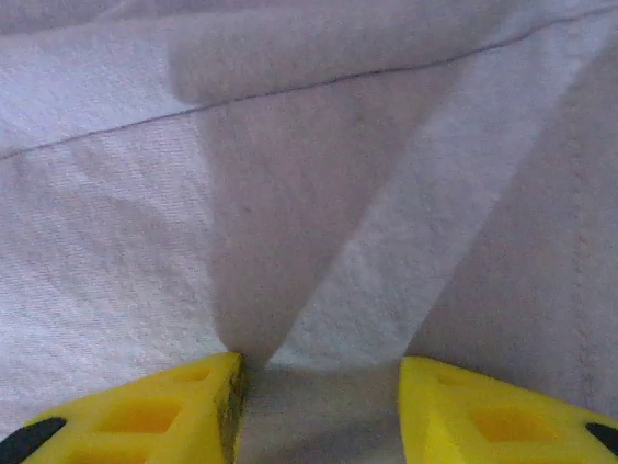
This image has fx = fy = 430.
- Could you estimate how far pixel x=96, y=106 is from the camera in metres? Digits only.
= 0.084
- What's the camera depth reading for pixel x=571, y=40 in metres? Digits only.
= 0.069
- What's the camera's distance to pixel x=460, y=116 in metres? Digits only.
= 0.075
